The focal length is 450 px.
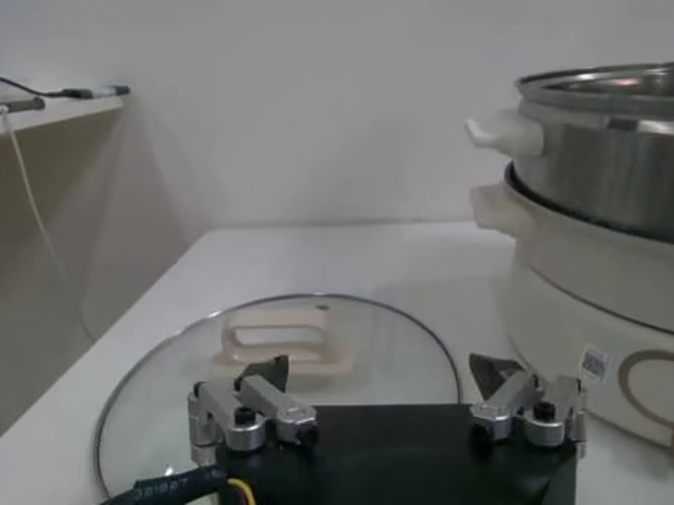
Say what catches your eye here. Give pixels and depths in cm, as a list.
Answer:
- lid (380, 360): 39.0 cm

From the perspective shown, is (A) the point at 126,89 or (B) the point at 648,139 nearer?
(B) the point at 648,139

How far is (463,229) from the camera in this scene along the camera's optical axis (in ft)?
2.098

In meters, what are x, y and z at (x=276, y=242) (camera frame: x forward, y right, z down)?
(0.657, -0.086, -0.015)

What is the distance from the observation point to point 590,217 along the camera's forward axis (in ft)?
0.854

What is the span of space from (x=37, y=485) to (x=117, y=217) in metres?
0.511

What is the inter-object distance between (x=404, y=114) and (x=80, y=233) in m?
0.561

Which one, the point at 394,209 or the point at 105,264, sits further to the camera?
the point at 105,264

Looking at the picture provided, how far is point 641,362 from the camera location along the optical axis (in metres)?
0.264

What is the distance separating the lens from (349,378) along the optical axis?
374mm

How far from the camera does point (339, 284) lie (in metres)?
0.525

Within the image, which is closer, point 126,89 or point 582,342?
point 582,342

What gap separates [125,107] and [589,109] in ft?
2.087

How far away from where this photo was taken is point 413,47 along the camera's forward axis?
0.586m

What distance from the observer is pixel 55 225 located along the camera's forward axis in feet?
2.501

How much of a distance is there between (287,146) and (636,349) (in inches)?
20.49

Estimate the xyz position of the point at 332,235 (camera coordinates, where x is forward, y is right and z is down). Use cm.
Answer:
(66.1, -0.5, -2.5)

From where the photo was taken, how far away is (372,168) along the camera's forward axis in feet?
2.168
